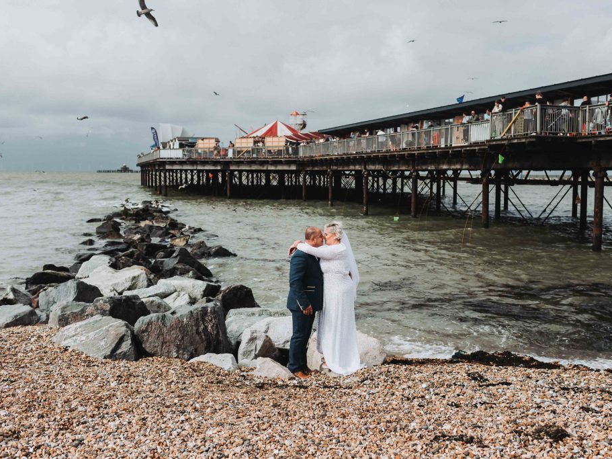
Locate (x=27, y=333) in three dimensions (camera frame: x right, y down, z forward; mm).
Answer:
(-4372, 1638, 8441)

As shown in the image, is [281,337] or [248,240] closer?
[281,337]

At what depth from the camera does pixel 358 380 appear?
6.49 meters

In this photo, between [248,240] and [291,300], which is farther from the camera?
[248,240]

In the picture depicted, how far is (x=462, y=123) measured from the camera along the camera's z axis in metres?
24.1

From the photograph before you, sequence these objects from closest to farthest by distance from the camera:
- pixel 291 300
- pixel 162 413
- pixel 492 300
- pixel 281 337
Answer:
pixel 162 413
pixel 291 300
pixel 281 337
pixel 492 300

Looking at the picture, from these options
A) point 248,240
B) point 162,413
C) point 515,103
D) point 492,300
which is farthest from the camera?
point 515,103

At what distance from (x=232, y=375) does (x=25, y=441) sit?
2.66 meters

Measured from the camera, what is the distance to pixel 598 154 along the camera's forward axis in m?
18.4

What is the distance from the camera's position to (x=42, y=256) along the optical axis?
2081cm

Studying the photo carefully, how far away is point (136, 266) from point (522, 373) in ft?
36.7

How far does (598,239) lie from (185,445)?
63.2ft

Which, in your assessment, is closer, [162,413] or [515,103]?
[162,413]

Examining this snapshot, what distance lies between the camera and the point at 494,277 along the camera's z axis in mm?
15289

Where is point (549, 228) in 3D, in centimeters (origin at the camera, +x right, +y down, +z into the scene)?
(1300, -4, 2795)

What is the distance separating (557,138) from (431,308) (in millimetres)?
9978

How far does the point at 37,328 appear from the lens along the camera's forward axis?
348 inches

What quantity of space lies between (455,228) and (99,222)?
21.4 m

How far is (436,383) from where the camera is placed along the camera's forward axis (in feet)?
20.7

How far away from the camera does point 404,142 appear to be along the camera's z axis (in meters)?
29.5

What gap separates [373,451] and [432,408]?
123 centimetres

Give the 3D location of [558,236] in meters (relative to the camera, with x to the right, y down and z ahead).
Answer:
(11.78, 0.34, 24.45)

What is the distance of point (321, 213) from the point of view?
3861 cm
